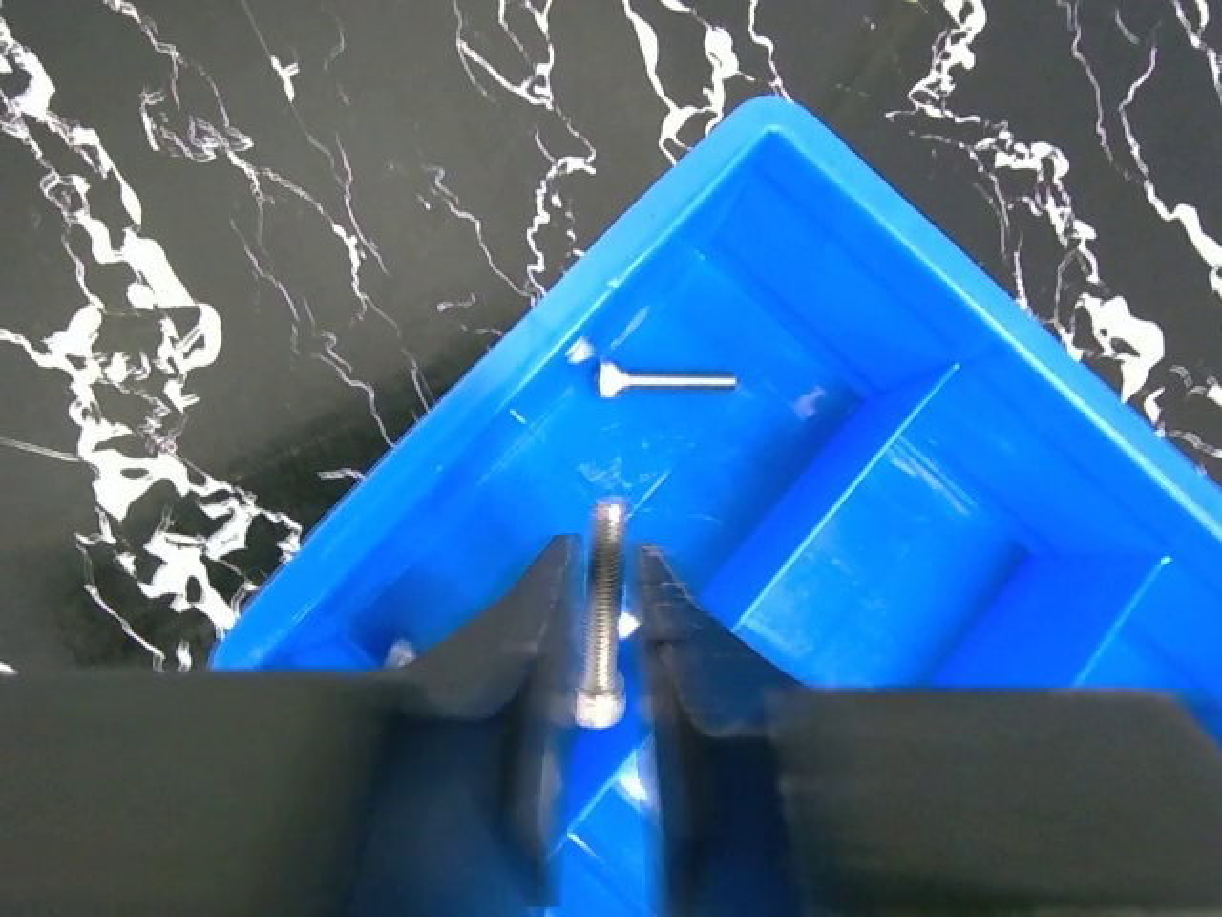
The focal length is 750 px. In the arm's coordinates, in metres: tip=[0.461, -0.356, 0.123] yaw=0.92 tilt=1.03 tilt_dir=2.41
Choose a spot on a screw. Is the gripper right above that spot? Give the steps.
Screw: at (613, 381)
Spot straight below the gripper: (566, 571)
Gap right in the image: about 0.013 m
Gap up in the image: about 0.062 m
Image right, in the arm's axes = (cos(yaw), sin(yaw)) = (cos(0.92), sin(0.92)) = (0.606, 0.796)
Image up, in the arm's axes = (-sin(yaw), cos(yaw)) = (-0.796, 0.606)
Move = gap right * image right + gap up * image up = 0.013 * (0.606, 0.796) + 0.062 * (-0.796, 0.606) = (-0.041, 0.048) m
New position = tip + move = (0.461, -0.356) + (-0.041, 0.048) = (0.420, -0.308) m
Length of the move = sqrt((-0.041)^2 + 0.048^2) = 0.063 m
Lined up (within 0.02 m)? 0.063 >= 0.02, so no
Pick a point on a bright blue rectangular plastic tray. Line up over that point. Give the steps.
Bright blue rectangular plastic tray: at (919, 501)
Spot straight below the gripper: (566, 571)
Gap right in the image: about 0.124 m
Gap up in the image: about 0.025 m
Image right, in the arm's axes = (cos(yaw), sin(yaw)) = (cos(0.92), sin(0.92)) = (0.606, 0.796)
Image up, in the arm's axes = (-sin(yaw), cos(yaw)) = (-0.796, 0.606)
Move = gap right * image right + gap up * image up = 0.124 * (0.606, 0.796) + 0.025 * (-0.796, 0.606) = (0.055, 0.114) m
New position = tip + move = (0.461, -0.356) + (0.055, 0.114) = (0.516, -0.242) m
Length of the move = sqrt(0.055^2 + 0.114^2) = 0.127 m
Lined up before moving (within 0.02 m)? 0.127 >= 0.02, so no
